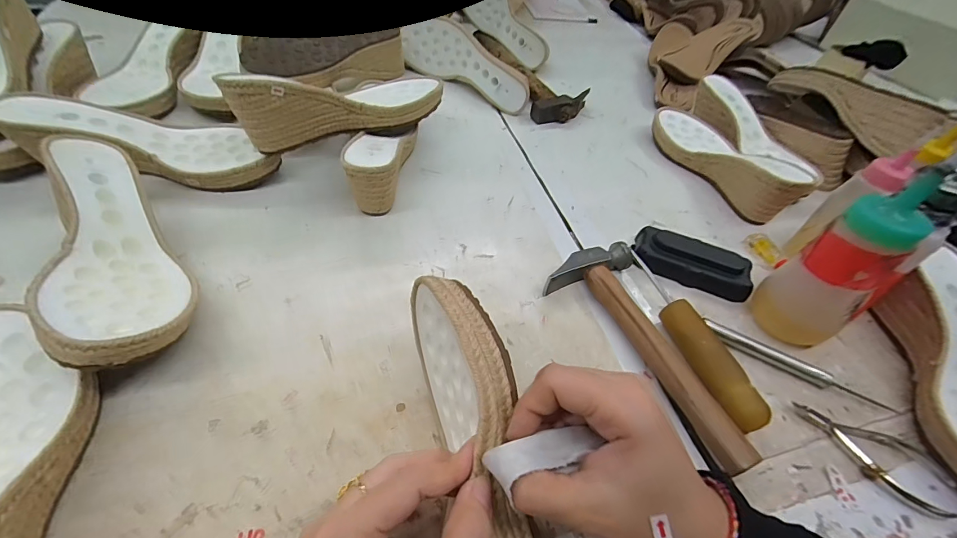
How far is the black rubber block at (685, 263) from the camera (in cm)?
38.8
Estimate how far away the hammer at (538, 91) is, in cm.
65.1
